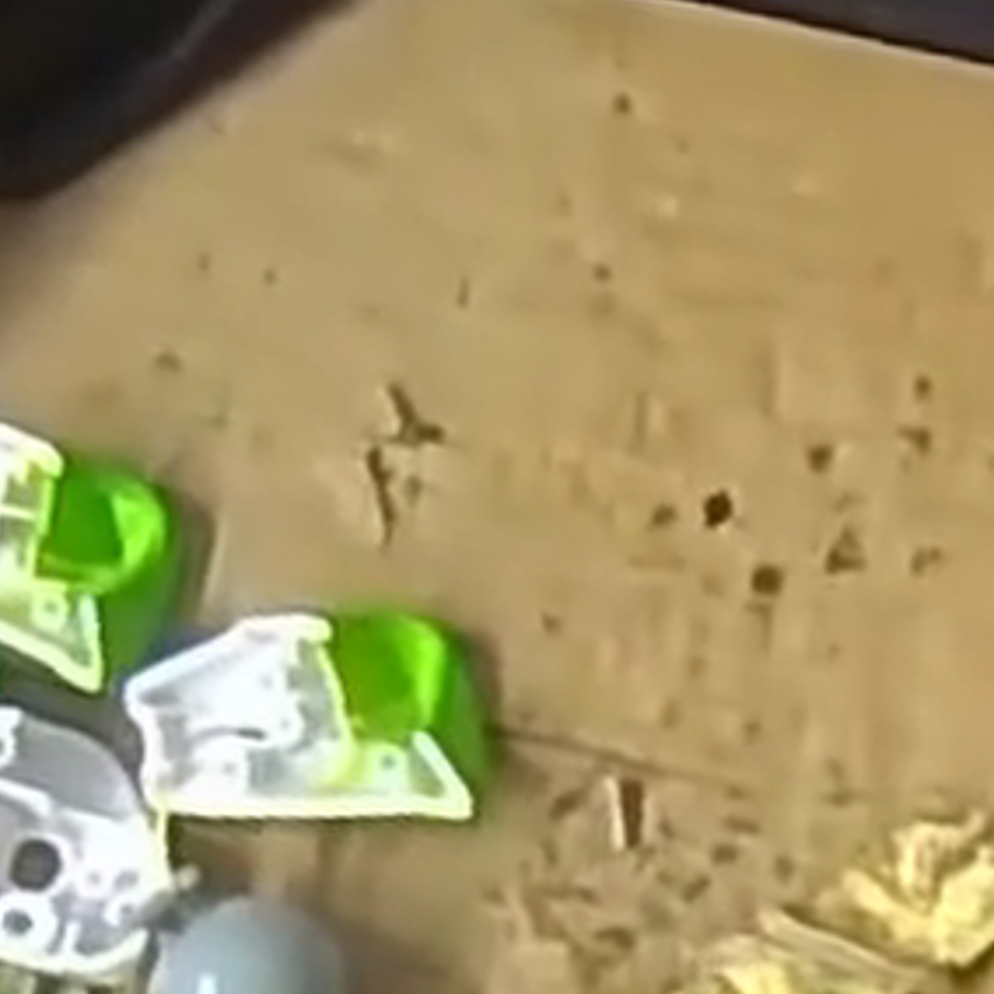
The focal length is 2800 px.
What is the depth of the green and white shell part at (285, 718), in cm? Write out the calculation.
Edges: (123, 711), (487, 711)
Actual span ≈ 4.8 cm
Span in the image = 487 - 123 = 364 px
Depth = focal length * actual span / span in the image = 2800 * 4.8 / 364 = 36.9 cm
